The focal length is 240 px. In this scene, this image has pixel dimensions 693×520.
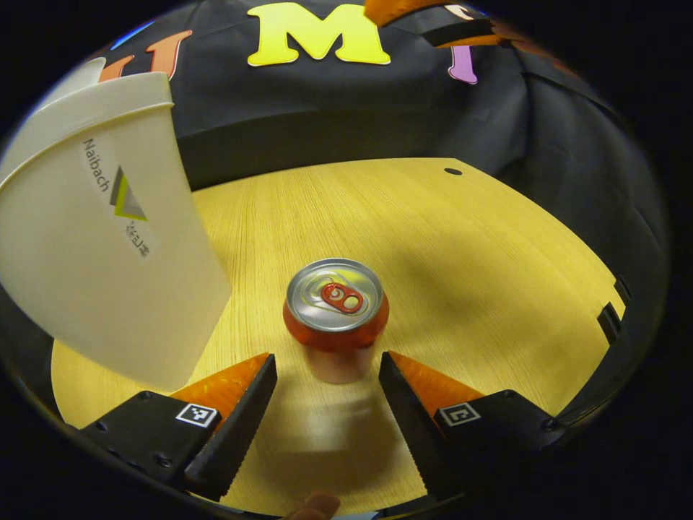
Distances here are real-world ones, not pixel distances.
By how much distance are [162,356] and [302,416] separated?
12.1cm

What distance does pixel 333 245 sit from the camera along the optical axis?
0.30m

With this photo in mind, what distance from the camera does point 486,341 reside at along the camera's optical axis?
0.18 meters

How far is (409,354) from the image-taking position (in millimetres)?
180

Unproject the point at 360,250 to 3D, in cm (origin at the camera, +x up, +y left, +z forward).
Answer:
(1.3, -1.8, 28.8)

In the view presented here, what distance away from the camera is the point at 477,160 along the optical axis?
0.63 metres

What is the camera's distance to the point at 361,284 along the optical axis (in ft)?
0.37

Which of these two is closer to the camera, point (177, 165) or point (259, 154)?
point (177, 165)

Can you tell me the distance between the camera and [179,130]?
33.2cm

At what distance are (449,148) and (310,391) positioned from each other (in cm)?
77.2

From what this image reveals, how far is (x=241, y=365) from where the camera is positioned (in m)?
0.11

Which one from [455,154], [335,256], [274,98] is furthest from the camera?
[455,154]

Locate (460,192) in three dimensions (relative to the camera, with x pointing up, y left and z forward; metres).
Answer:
(0.168, -0.252, 0.443)

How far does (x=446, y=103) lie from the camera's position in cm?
47.9

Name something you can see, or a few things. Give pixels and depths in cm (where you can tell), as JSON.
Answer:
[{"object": "white bin", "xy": [103, 232]}, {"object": "red pop can", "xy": [336, 318], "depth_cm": 9.9}, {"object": "wooden desktop", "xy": [464, 260], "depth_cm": 27.4}]

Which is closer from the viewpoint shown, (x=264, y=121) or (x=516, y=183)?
(x=264, y=121)

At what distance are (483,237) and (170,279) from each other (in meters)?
0.39

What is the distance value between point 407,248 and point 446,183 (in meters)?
0.31
